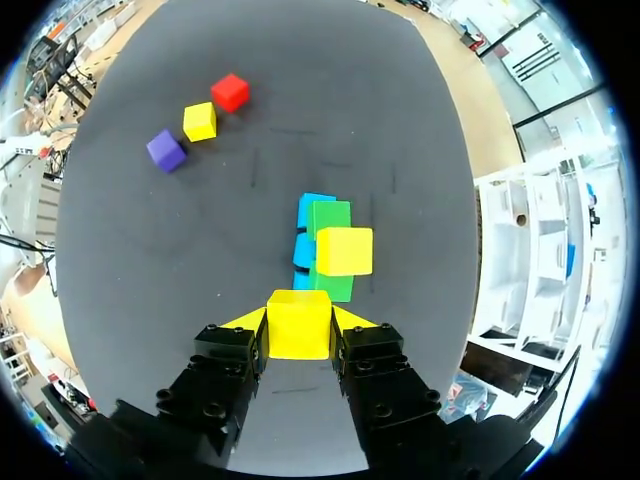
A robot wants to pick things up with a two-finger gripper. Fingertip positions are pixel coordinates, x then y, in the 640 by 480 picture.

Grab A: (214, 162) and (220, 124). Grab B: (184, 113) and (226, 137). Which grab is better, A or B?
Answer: B

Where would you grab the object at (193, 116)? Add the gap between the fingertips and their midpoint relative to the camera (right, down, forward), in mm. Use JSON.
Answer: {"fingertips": [[181, 130], [225, 122]], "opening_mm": 53, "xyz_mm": [-113, -118, 190]}

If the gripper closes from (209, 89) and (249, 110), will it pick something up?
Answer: Yes

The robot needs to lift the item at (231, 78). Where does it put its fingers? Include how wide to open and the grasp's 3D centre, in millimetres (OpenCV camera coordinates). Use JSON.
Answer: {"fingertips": [[205, 91], [260, 103]], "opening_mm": 75, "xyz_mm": [-87, -158, 197]}

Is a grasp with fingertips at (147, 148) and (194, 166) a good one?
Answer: Yes

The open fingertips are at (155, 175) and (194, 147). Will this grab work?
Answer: Yes

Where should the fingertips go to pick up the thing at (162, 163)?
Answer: [[170, 129], [174, 181]]

